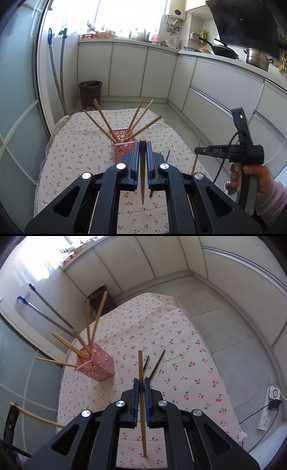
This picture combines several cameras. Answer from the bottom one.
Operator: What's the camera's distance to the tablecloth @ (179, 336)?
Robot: 0.301 metres
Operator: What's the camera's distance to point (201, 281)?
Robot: 0.816 metres
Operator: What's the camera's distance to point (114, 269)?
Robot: 0.847 metres
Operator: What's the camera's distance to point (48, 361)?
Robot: 0.218 metres
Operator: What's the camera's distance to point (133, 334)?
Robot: 0.380 metres
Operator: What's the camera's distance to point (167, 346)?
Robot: 0.304 metres
